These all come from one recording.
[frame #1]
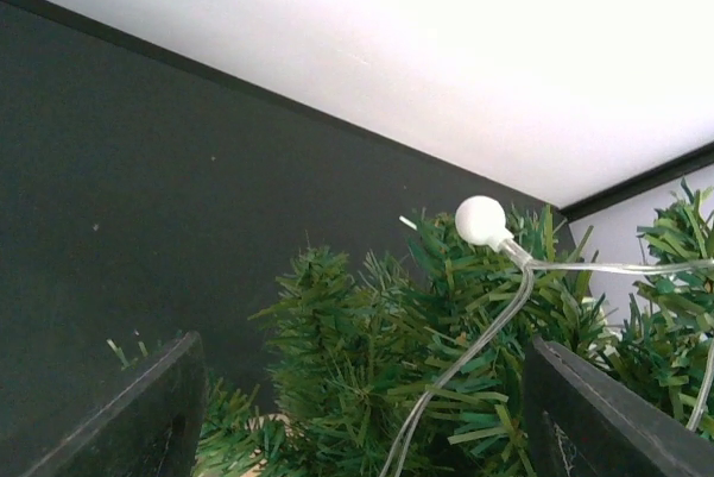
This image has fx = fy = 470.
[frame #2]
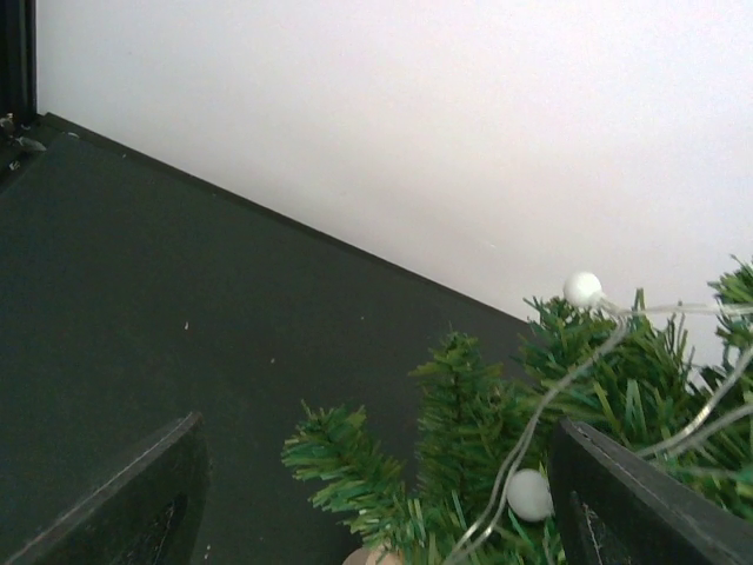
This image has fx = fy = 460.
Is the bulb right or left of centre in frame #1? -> right
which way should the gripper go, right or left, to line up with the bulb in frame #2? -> right
